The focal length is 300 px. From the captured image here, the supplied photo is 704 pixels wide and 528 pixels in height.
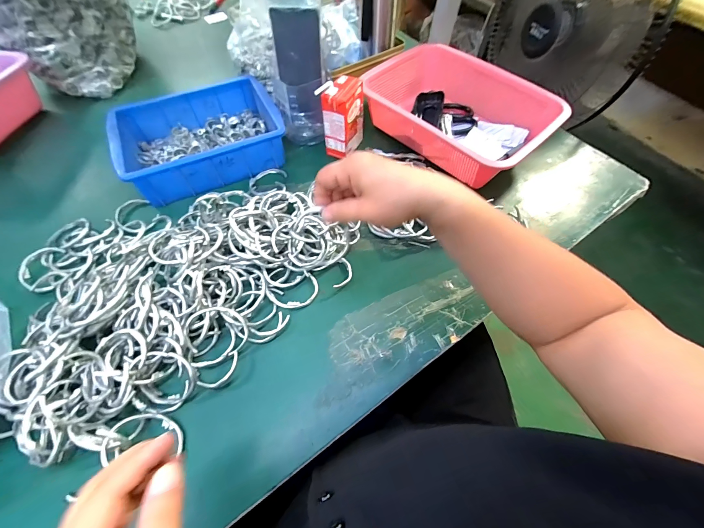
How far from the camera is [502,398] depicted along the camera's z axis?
18.32 inches

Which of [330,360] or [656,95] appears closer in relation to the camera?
[330,360]

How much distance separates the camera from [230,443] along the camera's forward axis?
315 millimetres

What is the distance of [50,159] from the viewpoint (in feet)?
1.738

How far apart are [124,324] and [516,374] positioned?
56.8 centimetres

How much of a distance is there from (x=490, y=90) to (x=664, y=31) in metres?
0.236

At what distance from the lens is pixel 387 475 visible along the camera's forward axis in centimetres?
22.4

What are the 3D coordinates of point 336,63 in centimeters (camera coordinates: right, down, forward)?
(-3.1, -41.0, 61.4)

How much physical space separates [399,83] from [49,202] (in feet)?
2.078

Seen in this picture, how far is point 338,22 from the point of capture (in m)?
0.643

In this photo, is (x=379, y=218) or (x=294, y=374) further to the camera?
(x=294, y=374)

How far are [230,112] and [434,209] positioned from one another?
48.2 cm

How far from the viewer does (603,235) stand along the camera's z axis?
133.4cm

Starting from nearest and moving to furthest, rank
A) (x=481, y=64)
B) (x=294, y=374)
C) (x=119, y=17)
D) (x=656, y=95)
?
(x=294, y=374), (x=481, y=64), (x=119, y=17), (x=656, y=95)

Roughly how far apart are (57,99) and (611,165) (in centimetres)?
105.3

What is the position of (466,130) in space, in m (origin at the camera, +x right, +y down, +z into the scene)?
(0.194, -0.227, 0.512)

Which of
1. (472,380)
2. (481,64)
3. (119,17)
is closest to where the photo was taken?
(472,380)

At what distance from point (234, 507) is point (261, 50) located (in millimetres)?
681

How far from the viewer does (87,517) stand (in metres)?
0.162

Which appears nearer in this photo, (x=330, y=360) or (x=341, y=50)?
(x=330, y=360)

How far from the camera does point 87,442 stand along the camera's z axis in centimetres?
28.0

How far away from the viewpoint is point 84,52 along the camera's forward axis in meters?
0.579

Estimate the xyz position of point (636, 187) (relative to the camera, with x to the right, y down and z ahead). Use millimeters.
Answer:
(462, -125, 489)
